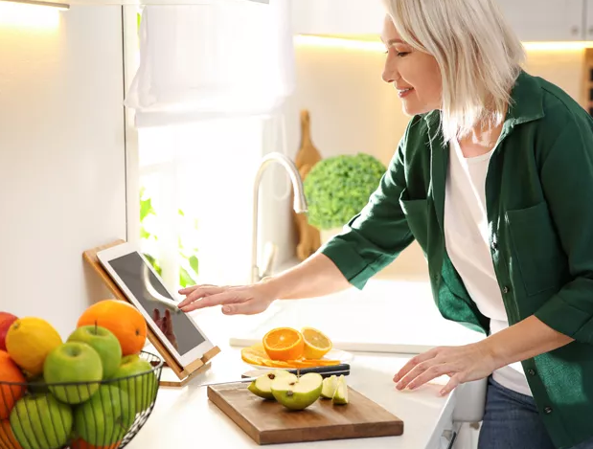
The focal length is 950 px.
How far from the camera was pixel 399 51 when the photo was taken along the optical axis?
1.57 metres

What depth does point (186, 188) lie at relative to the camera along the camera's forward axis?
8.10 feet

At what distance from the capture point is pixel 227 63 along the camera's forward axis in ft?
7.15

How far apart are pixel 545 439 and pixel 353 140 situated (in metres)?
1.93

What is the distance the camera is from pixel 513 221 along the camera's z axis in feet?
5.02

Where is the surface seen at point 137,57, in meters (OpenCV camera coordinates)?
(-0.31, -0.33, 1.88)

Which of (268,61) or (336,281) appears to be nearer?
(336,281)

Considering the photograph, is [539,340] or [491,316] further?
[491,316]

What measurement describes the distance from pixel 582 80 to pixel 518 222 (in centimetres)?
218

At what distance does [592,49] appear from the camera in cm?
350

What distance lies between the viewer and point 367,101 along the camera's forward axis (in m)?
3.55

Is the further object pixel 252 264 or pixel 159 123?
pixel 252 264

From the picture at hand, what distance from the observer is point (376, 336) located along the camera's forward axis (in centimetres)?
213

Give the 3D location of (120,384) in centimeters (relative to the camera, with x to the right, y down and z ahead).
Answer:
(-22, 20, 119)

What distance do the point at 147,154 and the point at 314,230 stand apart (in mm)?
884

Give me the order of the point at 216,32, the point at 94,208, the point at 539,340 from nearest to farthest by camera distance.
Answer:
the point at 539,340 < the point at 94,208 < the point at 216,32

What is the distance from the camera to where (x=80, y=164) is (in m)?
1.67

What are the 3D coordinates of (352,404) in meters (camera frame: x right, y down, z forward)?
(0.08, 0.28, 1.45)

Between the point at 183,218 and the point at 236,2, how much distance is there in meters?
1.17

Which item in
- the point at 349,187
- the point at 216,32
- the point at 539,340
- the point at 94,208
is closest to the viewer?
the point at 539,340

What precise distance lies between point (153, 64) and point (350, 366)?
69cm

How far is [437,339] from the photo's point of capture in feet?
6.77

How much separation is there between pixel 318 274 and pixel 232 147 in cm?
90
